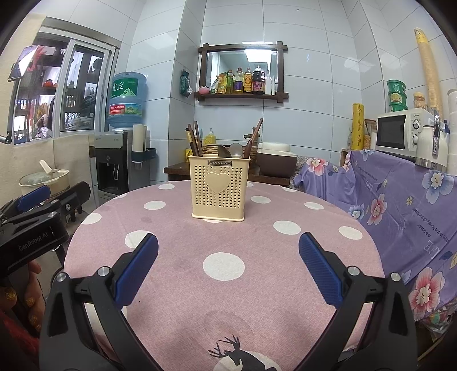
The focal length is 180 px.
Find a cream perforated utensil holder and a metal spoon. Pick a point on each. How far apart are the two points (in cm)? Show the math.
Cream perforated utensil holder: pixel (218, 179), depth ≈ 40.5 cm
Metal spoon: pixel (235, 148), depth ≈ 44.3 cm
Gap in the image plane ≈ 9.1 cm
Depth gap = 44.3 - 40.5 = 3.8 cm
Total distance = √(gap in the image plane² + depth gap²) = √(9.1² + 3.8²) = 9.9 cm
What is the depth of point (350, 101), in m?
1.11
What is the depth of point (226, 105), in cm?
137.1
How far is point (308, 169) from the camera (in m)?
0.91
